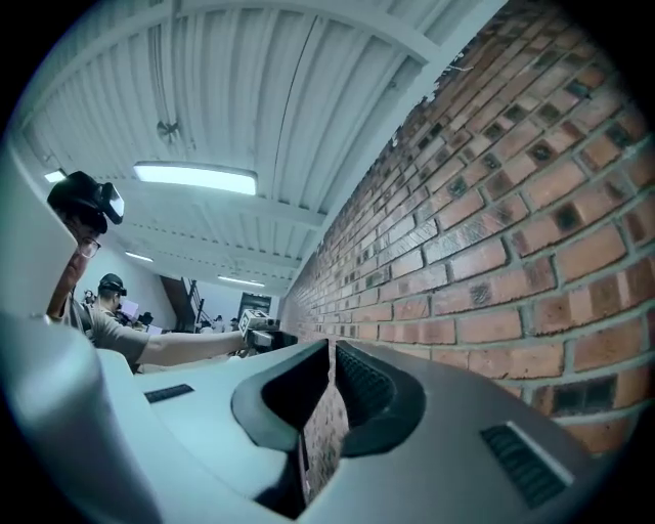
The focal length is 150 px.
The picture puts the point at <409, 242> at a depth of 40.8cm.
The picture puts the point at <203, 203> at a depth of 133.2cm.
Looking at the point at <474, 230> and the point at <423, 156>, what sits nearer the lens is the point at <474, 230>.
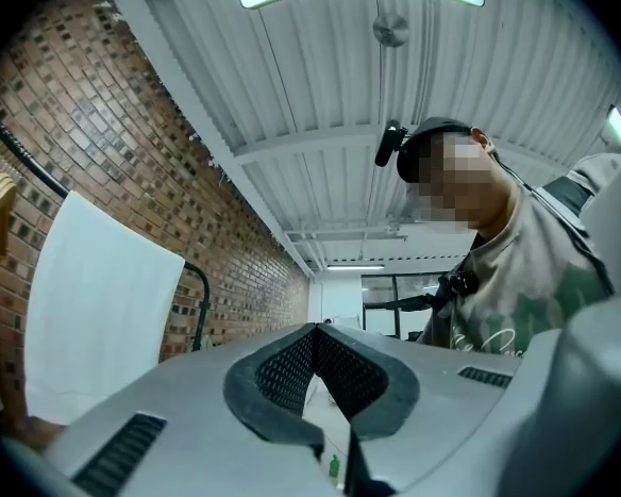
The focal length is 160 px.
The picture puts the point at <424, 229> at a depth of 200.2cm.
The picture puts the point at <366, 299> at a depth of 397.6cm.
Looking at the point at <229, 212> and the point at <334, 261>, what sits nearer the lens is the point at <229, 212>.
